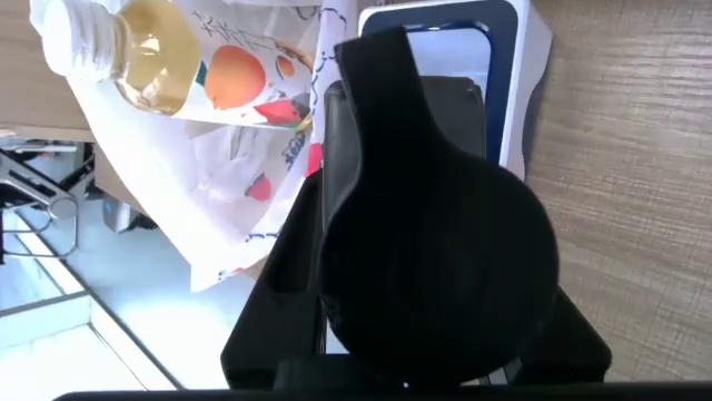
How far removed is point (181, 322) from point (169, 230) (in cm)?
179.9

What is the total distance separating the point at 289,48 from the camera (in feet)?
0.938

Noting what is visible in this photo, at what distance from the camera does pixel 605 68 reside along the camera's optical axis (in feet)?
0.646

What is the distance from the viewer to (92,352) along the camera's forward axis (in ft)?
7.686

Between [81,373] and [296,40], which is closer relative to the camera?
[296,40]

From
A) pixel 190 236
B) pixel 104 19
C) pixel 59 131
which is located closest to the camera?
pixel 104 19

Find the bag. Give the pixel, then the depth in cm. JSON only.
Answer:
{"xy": [234, 189], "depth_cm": 36.5}

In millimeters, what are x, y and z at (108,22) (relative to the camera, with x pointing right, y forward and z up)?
(-126, 186, 90)

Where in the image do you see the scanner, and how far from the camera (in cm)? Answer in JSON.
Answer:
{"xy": [512, 45], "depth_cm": 16.5}

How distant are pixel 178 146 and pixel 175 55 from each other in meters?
0.139

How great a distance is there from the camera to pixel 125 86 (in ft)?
0.657

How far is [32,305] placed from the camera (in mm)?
2295

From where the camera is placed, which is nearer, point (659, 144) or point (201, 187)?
point (659, 144)

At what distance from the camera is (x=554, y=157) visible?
8.34 inches

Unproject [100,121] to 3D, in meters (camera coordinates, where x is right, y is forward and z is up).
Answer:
(-0.189, 0.271, 0.056)

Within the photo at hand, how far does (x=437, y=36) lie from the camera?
0.181 metres

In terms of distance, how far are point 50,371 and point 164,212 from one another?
9.041ft

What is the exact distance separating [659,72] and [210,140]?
35.5 cm

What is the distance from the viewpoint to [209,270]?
297 millimetres
